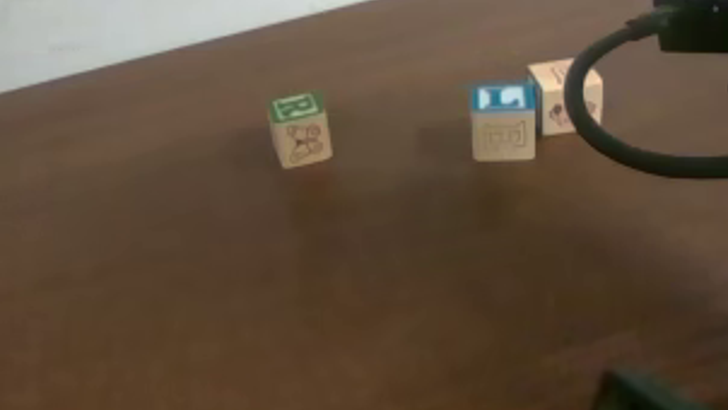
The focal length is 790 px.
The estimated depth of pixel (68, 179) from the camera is 0.464 meters.
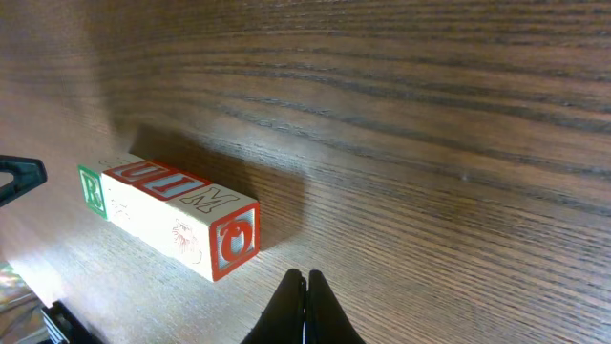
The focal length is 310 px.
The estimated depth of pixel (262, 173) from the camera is 0.141 meters.
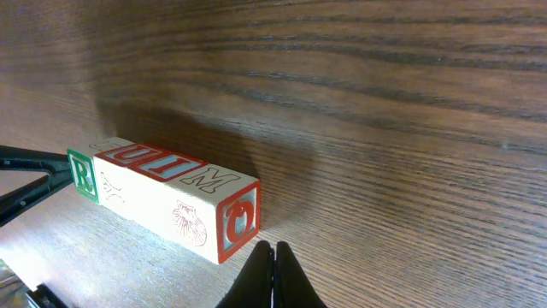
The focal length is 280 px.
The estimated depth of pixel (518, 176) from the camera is 0.077 meters.
